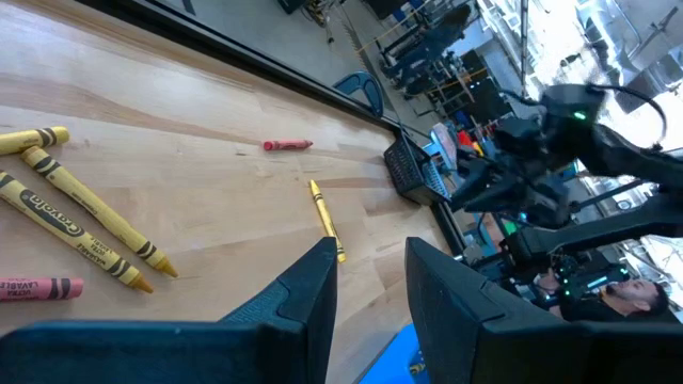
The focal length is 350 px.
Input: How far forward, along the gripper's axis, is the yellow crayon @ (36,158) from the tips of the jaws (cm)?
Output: Roughly 6.3 centimeters ahead of the tips.
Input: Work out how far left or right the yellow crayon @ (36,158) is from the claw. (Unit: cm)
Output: Probably 15.8 centimeters to the left.
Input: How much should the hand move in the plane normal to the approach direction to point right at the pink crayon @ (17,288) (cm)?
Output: The gripper should go 14.0 centimeters to the left and 2.6 centimeters down.
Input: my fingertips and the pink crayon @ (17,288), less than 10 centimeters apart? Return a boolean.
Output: False
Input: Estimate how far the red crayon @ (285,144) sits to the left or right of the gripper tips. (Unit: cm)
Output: That's 7.3 centimeters to the left.
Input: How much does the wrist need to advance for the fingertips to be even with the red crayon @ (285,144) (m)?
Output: I'd say 0.265 meters.
